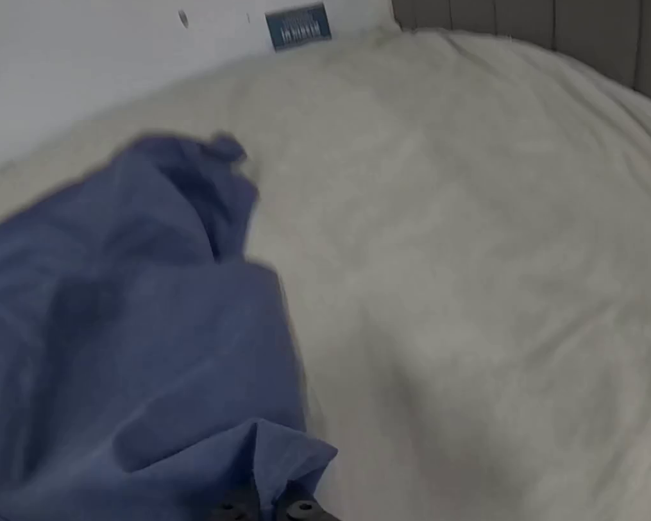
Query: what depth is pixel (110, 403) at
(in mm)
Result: 160 mm
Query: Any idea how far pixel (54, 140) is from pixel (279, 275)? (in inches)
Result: 37.5 in
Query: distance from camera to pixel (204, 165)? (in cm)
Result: 29.5 cm
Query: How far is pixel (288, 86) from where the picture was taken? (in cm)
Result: 51.9 cm
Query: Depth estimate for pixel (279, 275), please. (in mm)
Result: 223 mm
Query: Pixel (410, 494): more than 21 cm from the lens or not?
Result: no
